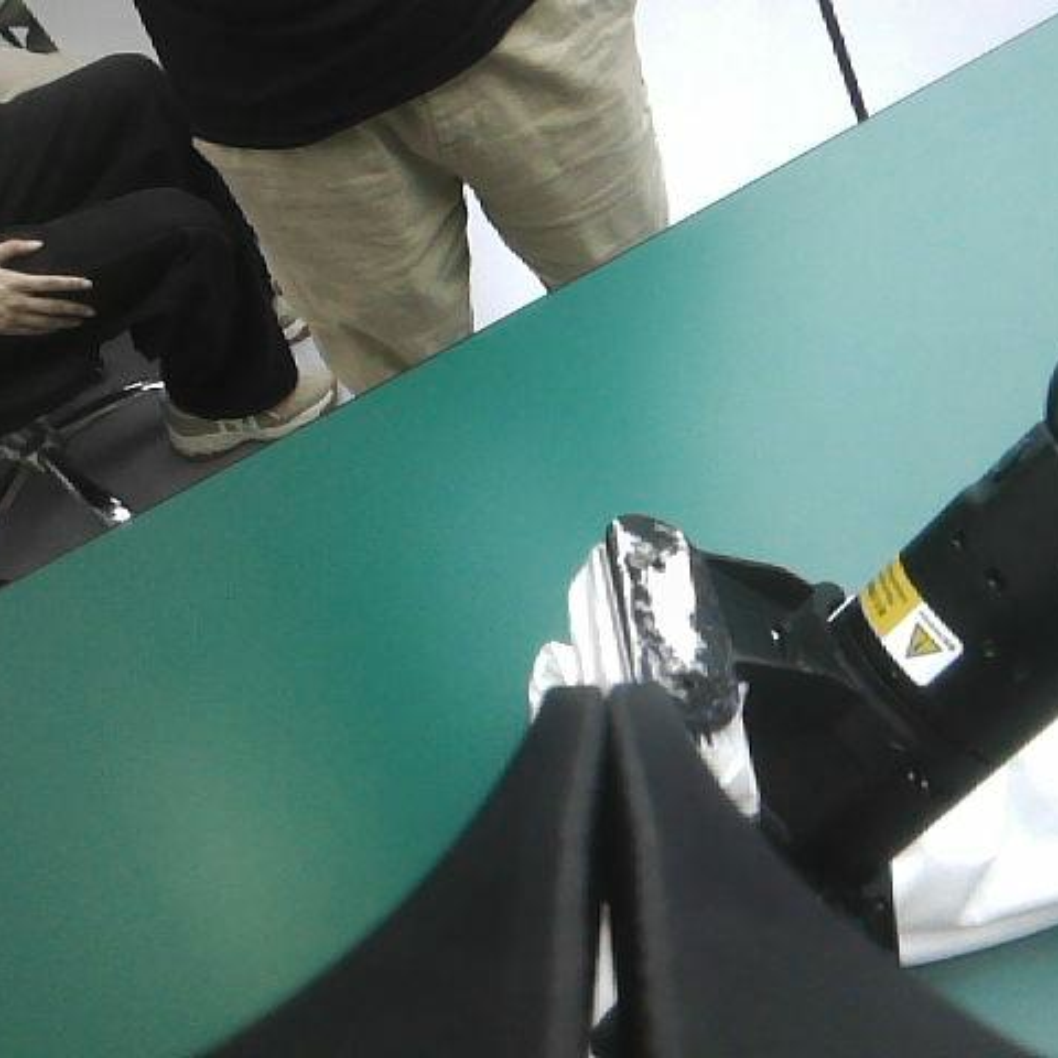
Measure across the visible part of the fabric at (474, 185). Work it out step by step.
Actual size ≈ 35.1 cm
Endpoints: (277, 270), (647, 111)
Apparent size = √((647 − 277)² + (270 − 111)²) = 403 px
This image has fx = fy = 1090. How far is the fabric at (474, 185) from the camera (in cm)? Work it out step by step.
Distance = focal length × actual size / apparent size = 1090 × 35.1 / 403 = 94.9 cm
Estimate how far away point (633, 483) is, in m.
0.613
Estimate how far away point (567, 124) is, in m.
0.891
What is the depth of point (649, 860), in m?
0.082
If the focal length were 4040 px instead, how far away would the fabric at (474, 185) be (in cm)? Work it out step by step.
Distance = focal length × actual size / apparent size = 4040 × 35.1 / 403 = 351.9 cm
